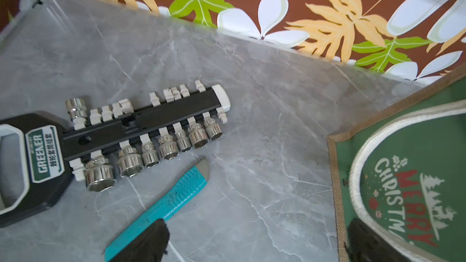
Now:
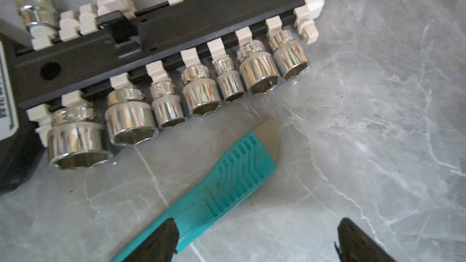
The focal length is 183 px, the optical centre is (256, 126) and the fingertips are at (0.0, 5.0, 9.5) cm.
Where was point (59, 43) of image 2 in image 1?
[89, 126]
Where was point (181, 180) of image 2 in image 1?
[154, 195]
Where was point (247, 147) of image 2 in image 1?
[192, 173]
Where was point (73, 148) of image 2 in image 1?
[100, 178]
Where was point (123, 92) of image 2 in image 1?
[127, 149]
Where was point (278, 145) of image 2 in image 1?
[208, 171]
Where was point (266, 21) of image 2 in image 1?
[202, 114]
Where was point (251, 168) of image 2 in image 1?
[194, 184]
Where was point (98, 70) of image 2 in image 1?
[112, 139]
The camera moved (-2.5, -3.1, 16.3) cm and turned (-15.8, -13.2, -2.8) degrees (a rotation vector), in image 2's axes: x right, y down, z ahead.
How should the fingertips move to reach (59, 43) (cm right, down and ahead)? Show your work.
Same point in image 1: (89, 126)
Lens distortion: small
Corrected for the turn = (89, 126) rotated by (15.8, 13.2, 2.8) degrees = (150, 72)
Disparity in x = 150 − 59 = 91 px
Pixels from centre = 150 − 256 = -106 px
Depth = (focal length × move right − pixels from centre × move ahead) ÷ disparity = (183 × (-2.5) − (-106) × 16.3) ÷ 91 = (-457.5 − (-1727.8)) ÷ 91 = 1270.3 ÷ 91 = 14.0 cm
Right of the camera ≈ -15.1 cm
Down from the camera ≈ -6.0 cm
Offset = (right, down, depth) − fingertips = (-15.1, -6.0, 14.0) − (0.0, 5.0, 9.5) = (-15.1, -11.0, 4.5) cm
If I closed now, would that point be between the fingertips? no
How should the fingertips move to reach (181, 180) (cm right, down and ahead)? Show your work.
Same point in image 1: (154, 195)
Lens distortion: small, but non-square pixels can throw off triangulation
Depth by eye ≈ 14.2 cm
Right of the camera ≈ -5.8 cm
Down from the camera ≈ 3.9 cm
Offset = (right, down, depth) − fingertips = (-5.8, 3.9, 14.2) − (0.0, 5.0, 9.5) = (-5.8, -1.1, 4.7) cm
If I closed now, would that point be between the fingertips? no
